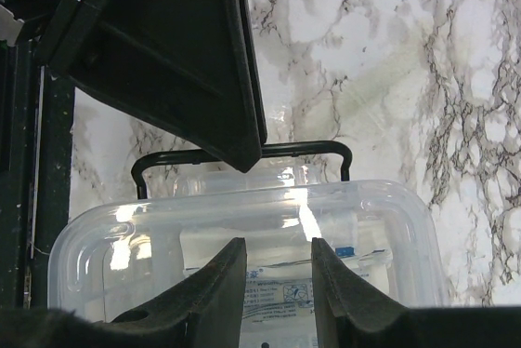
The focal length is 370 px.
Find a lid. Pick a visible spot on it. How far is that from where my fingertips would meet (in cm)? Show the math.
Where the fingertips would meet: pixel (279, 246), depth ≈ 14.9 cm
Lid: pixel (121, 254), depth ≈ 14.9 cm
Ahead = object depth - fingertip depth = 14.9 - 14.9 = 0.0 cm
Right of the fingertips ≈ -6.5 cm
Down from the fingertips ≈ 0.3 cm
Straight-line distance = sqrt(ahead^2 + right^2 + down^2) = sqrt(0.0^2 + (-6.5)^2 + 0.3^2) = 6.5 cm
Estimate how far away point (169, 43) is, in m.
0.12
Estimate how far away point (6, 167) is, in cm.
27.0
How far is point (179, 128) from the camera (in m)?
0.14
